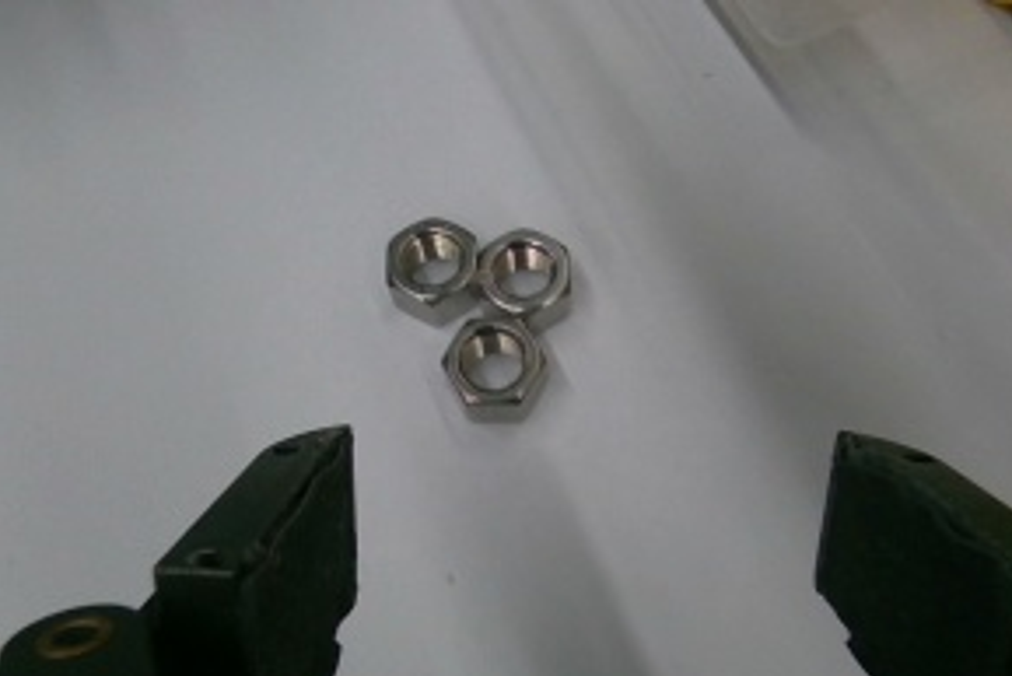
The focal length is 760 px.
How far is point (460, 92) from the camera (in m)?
0.205
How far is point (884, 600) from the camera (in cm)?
8.7
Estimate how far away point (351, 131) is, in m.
0.203
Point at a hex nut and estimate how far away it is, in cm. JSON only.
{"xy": [523, 253], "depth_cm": 18.3}
